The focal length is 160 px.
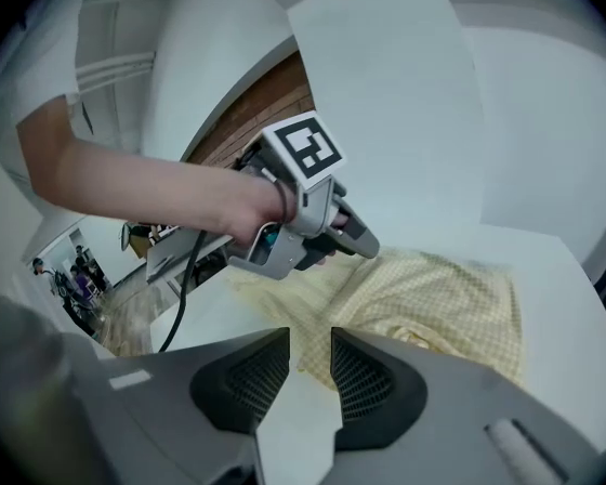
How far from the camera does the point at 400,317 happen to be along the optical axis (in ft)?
0.526

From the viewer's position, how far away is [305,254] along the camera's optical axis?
17.7 cm

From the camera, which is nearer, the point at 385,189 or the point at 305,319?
the point at 305,319

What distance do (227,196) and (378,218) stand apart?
427 mm

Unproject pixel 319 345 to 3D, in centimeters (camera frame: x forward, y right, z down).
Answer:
(16.9, 1.8, 12.0)

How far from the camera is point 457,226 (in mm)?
292

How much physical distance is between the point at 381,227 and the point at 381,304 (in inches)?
10.32

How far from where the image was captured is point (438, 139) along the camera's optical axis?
0.260m

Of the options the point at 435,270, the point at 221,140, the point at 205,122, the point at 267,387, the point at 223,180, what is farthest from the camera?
the point at 221,140

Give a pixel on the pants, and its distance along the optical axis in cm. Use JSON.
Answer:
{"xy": [433, 295], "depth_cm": 16.4}

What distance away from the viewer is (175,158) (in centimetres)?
142.1

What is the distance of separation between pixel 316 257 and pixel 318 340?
101 mm

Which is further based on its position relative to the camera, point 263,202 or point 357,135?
point 357,135

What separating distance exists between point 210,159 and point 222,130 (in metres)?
0.370

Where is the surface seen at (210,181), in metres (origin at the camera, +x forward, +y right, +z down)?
(0.134, -0.084, -0.055)

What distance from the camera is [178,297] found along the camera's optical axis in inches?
28.21

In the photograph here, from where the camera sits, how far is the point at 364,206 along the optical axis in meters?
0.468

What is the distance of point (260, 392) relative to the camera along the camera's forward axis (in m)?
0.075
